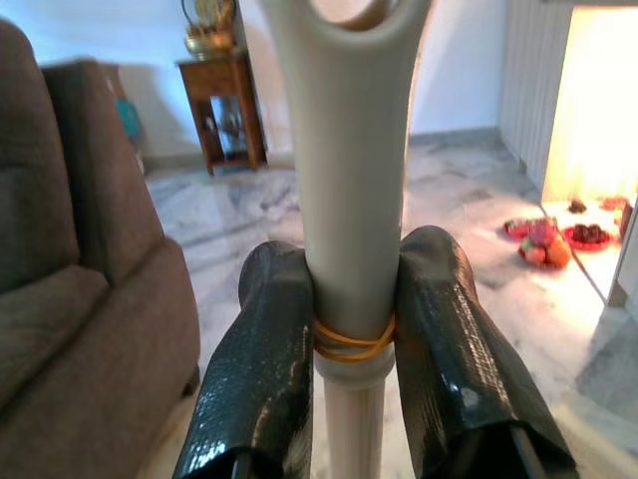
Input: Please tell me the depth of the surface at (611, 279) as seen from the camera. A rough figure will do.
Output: Approx. 1.17 metres
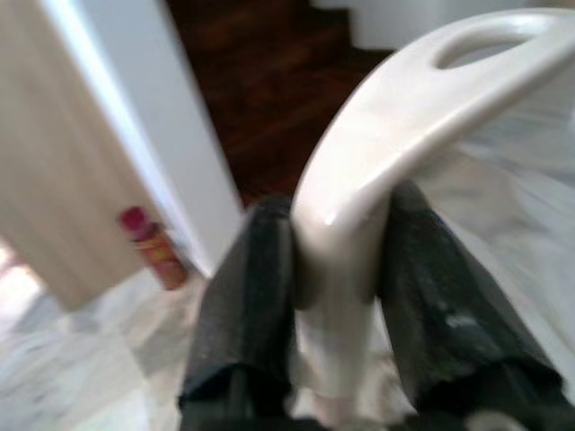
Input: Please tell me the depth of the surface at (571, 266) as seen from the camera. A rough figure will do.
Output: Approx. 0.93 metres
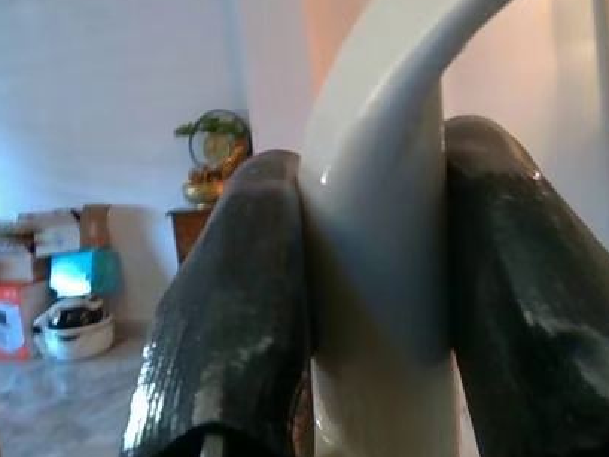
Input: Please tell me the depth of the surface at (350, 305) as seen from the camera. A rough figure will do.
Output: Approx. 0.08 metres
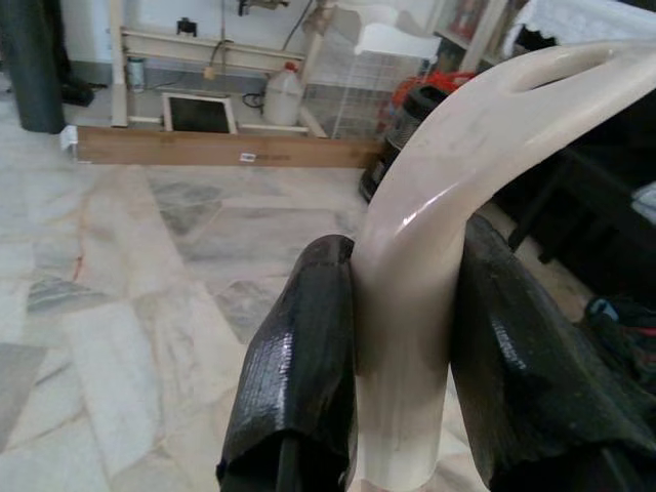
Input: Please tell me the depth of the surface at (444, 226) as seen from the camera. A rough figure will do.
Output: Approx. 0.07 metres
